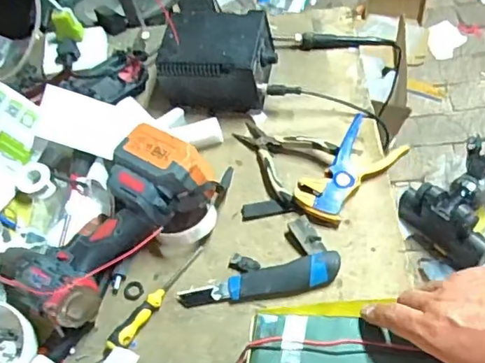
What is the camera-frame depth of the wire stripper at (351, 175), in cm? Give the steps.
Edges: (364, 119), (294, 199)
Physical size across the line of sight ≈ 14.3 cm
Size in the image = √((364 - 294)² + (199 - 119)²) = 106 px
Focal length ≈ 540 px
Depth = focal length · physical size / size in the image = 540 · 14.3 / 106 = 72.8 cm
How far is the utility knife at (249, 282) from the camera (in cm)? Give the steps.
Edges: (182, 305), (341, 262)
Physical size across the line of sight ≈ 20.1 cm
Size in the image = √((341 - 182)² + (305 - 262)²) = 165 px
Depth = focal length · physical size / size in the image = 540 · 20.1 / 165 = 65.8 cm
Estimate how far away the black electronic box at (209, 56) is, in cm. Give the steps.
Edges: (155, 61), (277, 61)
Physical size across the line of sight ≈ 17.3 cm
Size in the image = 277 - 155 = 122 px
Depth = focal length · physical size / size in the image = 540 · 17.3 / 122 = 76.6 cm
